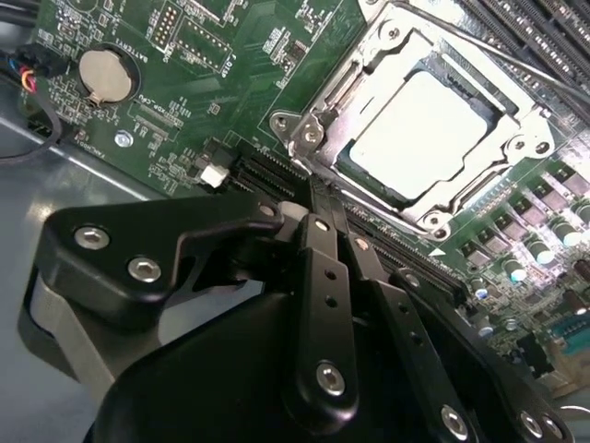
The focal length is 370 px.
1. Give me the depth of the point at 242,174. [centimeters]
15.8 cm
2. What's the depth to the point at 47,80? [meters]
0.147 m
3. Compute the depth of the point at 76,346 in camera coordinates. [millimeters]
67 mm
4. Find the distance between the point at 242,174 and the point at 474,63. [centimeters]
9.9 cm
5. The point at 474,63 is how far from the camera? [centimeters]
13.3 cm
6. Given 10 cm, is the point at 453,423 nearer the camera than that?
yes
